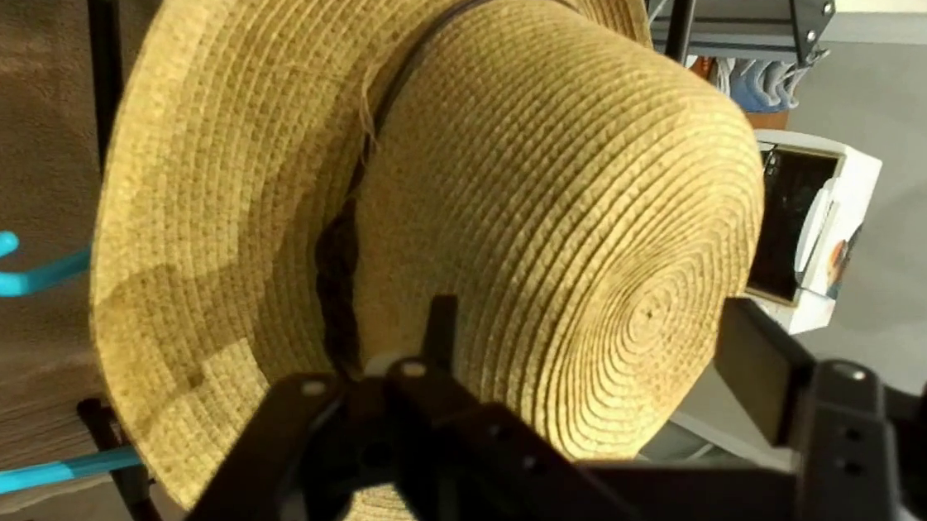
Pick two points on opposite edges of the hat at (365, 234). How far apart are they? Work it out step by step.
Actual size ≈ 23.1 cm
Endpoints: (96, 234), (757, 234)
Apparent size = 757 − 96 = 661 px
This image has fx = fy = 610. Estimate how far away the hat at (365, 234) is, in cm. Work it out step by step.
Distance = focal length × actual size / apparent size = 610 × 23.1 / 661 = 21.3 cm
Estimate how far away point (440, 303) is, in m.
0.15
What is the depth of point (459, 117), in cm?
19.9
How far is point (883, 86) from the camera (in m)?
2.04
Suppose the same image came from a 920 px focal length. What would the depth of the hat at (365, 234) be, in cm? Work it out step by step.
Distance = focal length × actual size / apparent size = 920 × 23.1 / 661 = 32.2 cm
